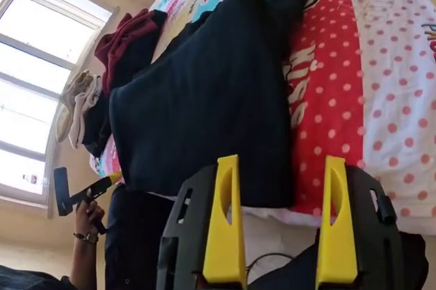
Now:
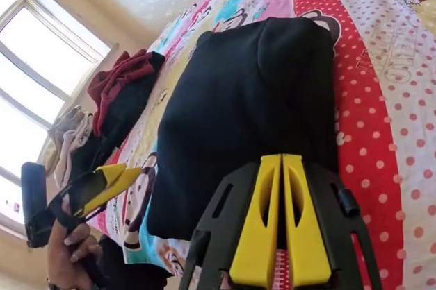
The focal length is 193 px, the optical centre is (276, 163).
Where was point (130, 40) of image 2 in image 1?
[131, 2]
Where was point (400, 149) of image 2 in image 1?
[366, 76]
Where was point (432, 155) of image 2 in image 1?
[397, 82]
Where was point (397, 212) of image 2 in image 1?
[358, 128]
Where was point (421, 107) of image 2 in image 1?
[393, 42]
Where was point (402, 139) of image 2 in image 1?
[370, 68]
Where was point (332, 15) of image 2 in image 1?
out of view
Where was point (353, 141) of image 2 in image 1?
[325, 68]
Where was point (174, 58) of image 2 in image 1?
[175, 14]
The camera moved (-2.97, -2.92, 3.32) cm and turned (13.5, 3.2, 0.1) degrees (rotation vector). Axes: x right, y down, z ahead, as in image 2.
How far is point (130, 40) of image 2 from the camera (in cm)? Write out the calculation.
Same point in image 1: (131, 2)
Lens distortion: too large to triangulate
Estimated depth ≈ 119.7 cm
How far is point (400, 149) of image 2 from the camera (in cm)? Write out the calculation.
Same point in image 1: (366, 76)
Lens distortion: too large to triangulate
Estimated depth ≈ 14.3 cm
